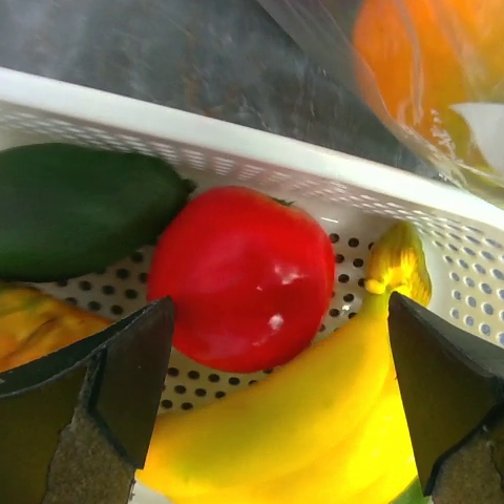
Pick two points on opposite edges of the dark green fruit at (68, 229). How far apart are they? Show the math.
True size ≈ 5.5 cm
Edges: (68, 145), (68, 277)
Apparent size = 277 - 145 = 132 px
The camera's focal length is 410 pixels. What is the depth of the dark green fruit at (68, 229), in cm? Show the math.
Depth = focal length × true size / apparent size = 410 × 5.5 / 132 = 17.1 cm
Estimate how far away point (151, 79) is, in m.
0.202
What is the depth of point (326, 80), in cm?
21.3
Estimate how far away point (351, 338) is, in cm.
17.5
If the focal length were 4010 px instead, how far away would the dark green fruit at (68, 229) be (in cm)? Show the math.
Depth = focal length × true size / apparent size = 4010 × 5.5 / 132 = 167.1 cm
